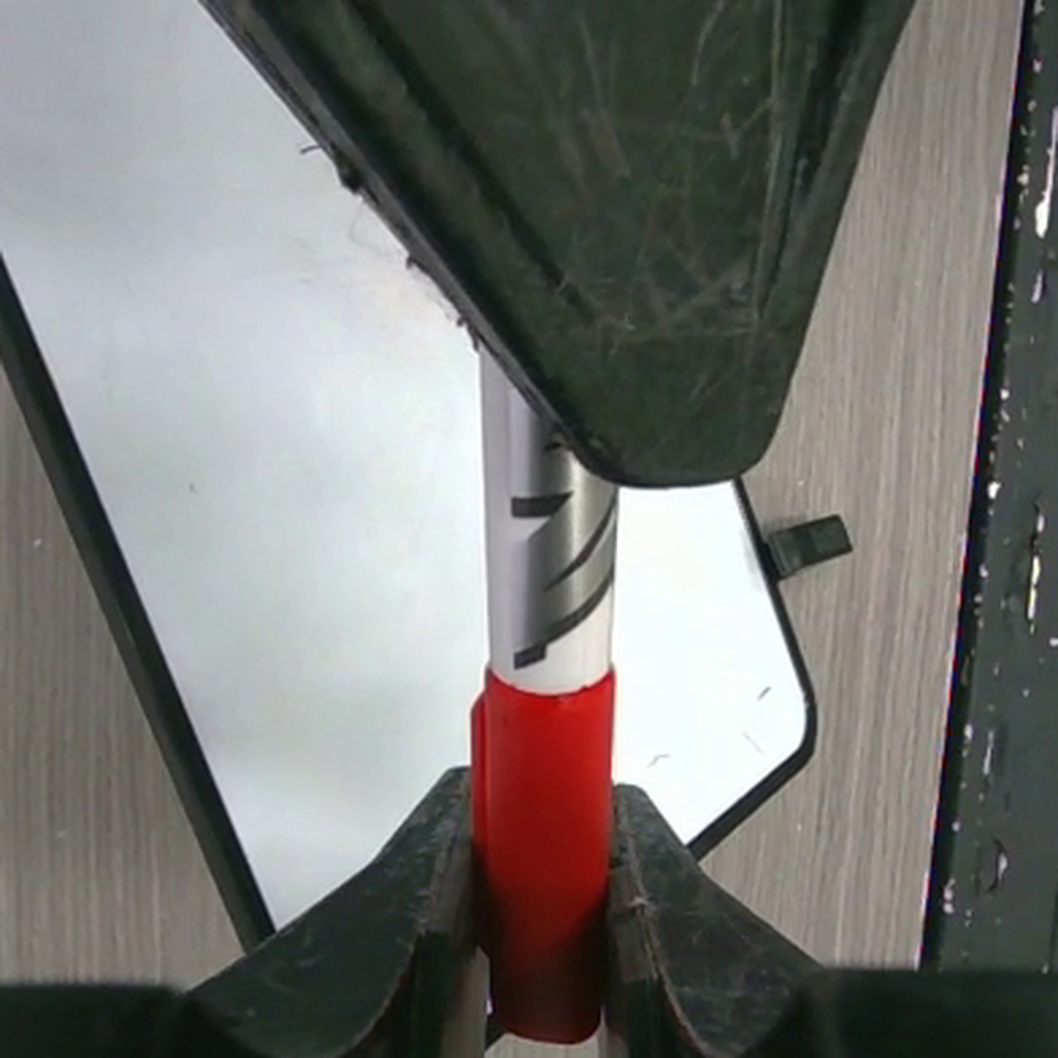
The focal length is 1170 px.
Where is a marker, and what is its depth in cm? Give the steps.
Pixel: (545, 704)
Edge pixels: (480, 698), (613, 701)
Apparent span = √((613 - 480)² + (701 - 698)²) = 133 px
Actual span ≈ 1.1 cm
Distance = focal length · actual span / apparent span = 1170 · 1.1 / 133 = 9.7 cm
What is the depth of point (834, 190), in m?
0.071
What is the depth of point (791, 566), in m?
0.350
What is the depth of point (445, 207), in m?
0.063
